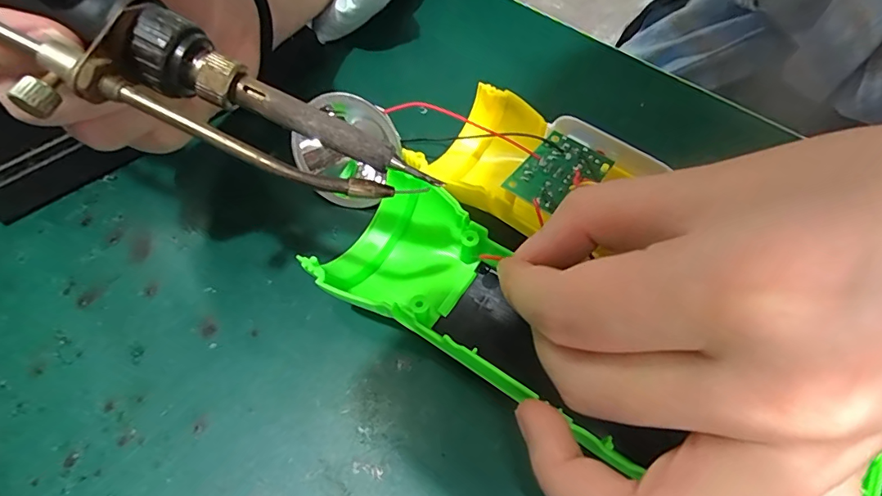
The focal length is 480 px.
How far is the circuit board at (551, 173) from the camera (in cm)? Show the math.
Endpoints: (502, 185), (613, 163)
Real span ~ 3.9 cm
Apparent span = sqrt((613 - 502)**2 + (185 - 163)**2) = 113 px
Distance from the camera = focal length * real span / apparent span = 480 * 3.9 / 113 = 16.6 cm
